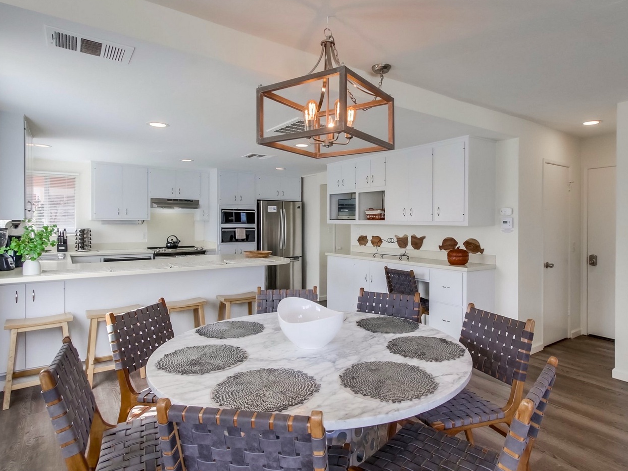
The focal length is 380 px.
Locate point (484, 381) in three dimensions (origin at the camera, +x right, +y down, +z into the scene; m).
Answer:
(1.45, 1.24, 3.16)

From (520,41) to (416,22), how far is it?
669mm

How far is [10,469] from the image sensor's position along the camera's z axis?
6.99 ft

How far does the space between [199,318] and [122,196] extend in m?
2.99

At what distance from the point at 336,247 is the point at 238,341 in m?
4.62

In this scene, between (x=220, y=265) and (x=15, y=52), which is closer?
(x=15, y=52)

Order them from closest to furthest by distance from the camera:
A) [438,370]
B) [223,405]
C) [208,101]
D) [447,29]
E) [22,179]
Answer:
[223,405], [438,370], [447,29], [208,101], [22,179]

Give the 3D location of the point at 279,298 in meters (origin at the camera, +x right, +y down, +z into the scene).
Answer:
(-0.24, 0.45, 2.70)

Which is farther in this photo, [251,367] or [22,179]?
[22,179]

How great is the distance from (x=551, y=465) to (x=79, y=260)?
5750 millimetres

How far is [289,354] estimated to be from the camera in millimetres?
1733

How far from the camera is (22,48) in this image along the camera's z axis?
193 cm

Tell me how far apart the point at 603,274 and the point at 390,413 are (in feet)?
14.7

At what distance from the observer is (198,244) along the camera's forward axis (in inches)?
263

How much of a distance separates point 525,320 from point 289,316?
284cm

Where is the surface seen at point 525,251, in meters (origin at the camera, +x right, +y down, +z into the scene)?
(2.14, 0.16, 3.74)

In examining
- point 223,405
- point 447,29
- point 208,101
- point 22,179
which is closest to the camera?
point 223,405

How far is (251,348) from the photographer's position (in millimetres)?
1820

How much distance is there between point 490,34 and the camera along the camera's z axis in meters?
2.00

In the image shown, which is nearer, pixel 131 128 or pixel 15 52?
pixel 15 52

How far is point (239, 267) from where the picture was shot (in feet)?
13.4

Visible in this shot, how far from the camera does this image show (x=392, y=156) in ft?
14.8

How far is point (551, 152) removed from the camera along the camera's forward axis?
404cm
